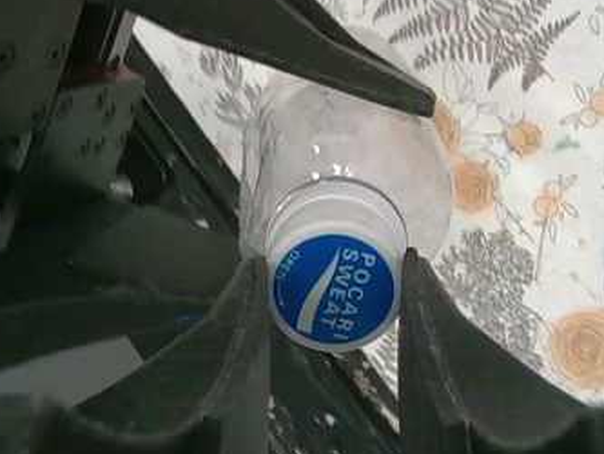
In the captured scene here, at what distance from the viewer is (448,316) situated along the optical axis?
0.354 ft

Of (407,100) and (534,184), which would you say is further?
(534,184)

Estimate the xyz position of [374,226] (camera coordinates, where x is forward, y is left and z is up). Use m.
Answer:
(0.143, -0.015, 0.000)

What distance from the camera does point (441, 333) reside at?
0.334 feet

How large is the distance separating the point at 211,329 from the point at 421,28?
0.329 m

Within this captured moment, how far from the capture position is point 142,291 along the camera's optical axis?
0.572ft

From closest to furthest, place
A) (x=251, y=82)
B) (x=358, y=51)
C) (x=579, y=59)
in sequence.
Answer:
(x=358, y=51), (x=579, y=59), (x=251, y=82)

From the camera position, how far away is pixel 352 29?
0.415 meters

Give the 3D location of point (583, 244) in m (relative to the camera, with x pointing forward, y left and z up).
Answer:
(0.364, -0.147, -0.009)

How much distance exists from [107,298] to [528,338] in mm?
275

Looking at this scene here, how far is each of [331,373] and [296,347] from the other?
0.027 m

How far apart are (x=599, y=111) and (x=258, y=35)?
259 mm

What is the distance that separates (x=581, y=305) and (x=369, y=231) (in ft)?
0.875

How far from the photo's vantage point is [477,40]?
1.253ft

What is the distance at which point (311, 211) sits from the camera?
5.71 inches

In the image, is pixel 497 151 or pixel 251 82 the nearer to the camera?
pixel 497 151

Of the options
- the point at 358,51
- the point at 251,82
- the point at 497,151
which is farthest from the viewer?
the point at 251,82

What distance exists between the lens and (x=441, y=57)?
0.393 metres

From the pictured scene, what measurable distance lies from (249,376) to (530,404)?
0.034 meters

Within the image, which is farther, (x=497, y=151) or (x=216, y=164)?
(x=216, y=164)

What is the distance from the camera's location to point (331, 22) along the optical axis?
7.03 inches

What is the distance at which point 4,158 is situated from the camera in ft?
0.560

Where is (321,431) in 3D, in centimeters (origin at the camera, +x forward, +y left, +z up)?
(45.4, -1.3, -12.7)
